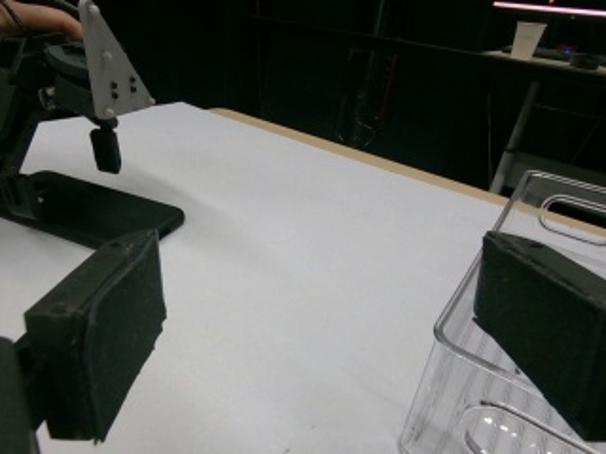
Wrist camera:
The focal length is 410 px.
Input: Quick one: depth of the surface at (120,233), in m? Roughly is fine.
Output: Approximately 0.31 meters.
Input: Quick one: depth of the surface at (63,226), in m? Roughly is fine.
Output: Approximately 0.30 meters.
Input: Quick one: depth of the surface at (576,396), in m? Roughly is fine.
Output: Approximately 0.07 meters.
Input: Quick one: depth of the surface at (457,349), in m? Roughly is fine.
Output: Approximately 0.15 meters.
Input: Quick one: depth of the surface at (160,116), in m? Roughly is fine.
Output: Approximately 0.61 meters.
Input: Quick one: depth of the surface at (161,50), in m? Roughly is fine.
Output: Approximately 1.35 meters.
